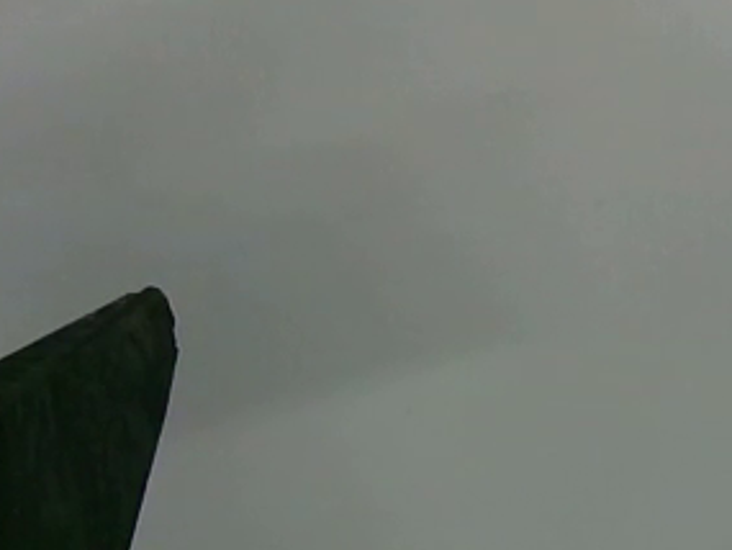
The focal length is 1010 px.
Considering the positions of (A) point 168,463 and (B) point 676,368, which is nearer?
(B) point 676,368

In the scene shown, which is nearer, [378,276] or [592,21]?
[592,21]

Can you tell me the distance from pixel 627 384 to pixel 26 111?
24.3 centimetres

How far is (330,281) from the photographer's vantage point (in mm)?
381

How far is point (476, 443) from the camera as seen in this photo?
390 millimetres

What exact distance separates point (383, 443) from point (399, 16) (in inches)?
6.39

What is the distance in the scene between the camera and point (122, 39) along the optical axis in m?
0.367

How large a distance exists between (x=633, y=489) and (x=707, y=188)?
121mm

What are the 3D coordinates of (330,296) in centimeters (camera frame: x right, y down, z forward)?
(-1.2, 0.8, 38.3)

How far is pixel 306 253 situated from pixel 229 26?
0.086 metres

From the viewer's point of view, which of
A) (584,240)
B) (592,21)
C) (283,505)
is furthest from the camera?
(283,505)

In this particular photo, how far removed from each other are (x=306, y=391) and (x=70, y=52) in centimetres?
15.2

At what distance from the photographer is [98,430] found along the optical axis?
0.130 meters

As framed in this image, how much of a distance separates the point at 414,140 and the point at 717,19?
0.114m

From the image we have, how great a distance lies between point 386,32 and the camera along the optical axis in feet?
1.142

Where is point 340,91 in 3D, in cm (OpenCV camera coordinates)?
(-0.8, -6.5, 35.8)

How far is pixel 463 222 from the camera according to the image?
0.364 meters

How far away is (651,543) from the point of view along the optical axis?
15.32 inches

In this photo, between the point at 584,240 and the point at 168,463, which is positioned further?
the point at 168,463

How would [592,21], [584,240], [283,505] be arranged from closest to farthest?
[592,21] → [584,240] → [283,505]

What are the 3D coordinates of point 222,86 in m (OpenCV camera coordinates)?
(-0.050, -0.068, 0.365)

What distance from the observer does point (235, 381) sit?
0.401 meters

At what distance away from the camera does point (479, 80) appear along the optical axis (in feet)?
1.140
